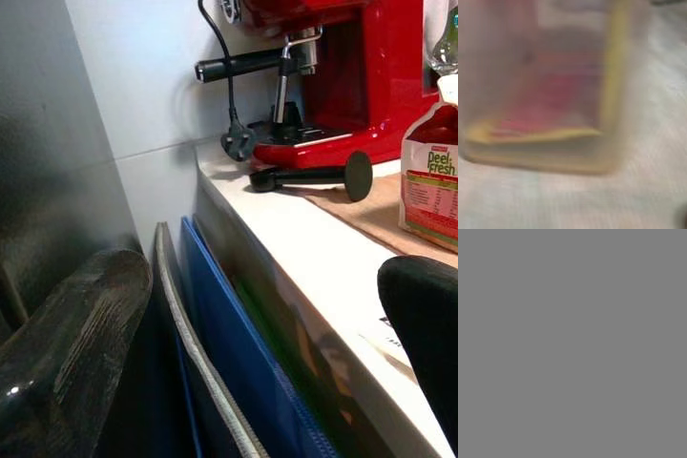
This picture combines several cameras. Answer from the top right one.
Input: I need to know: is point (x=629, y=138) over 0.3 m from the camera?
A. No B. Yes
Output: A
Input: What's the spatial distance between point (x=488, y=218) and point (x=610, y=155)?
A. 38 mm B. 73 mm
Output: A
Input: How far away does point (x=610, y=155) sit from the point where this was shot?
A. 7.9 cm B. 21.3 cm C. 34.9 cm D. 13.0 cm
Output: D
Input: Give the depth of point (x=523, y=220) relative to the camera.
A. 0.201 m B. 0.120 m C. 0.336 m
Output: B
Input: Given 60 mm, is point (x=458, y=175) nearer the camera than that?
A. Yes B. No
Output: B
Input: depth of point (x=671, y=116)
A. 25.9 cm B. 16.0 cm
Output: B
